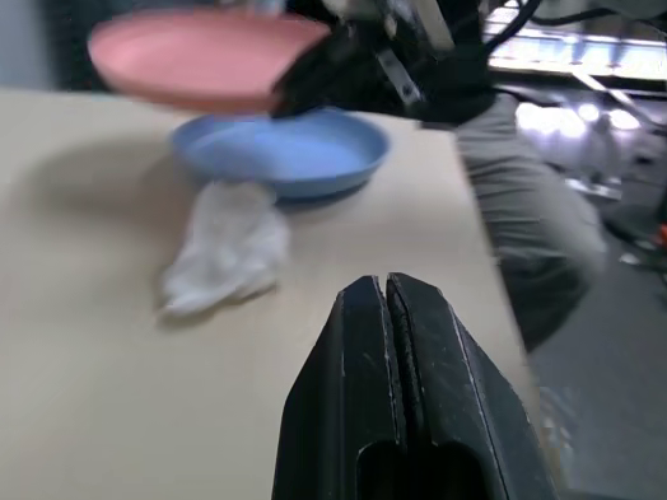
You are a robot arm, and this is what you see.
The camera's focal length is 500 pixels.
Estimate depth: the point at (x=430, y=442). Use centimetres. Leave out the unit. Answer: 5.8
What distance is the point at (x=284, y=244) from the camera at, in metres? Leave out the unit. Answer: 0.289
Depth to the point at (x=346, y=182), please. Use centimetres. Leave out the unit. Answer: 38.7
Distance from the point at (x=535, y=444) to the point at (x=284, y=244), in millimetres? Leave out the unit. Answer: 235
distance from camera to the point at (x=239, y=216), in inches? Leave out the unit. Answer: 11.2
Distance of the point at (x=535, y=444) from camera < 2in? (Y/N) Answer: N
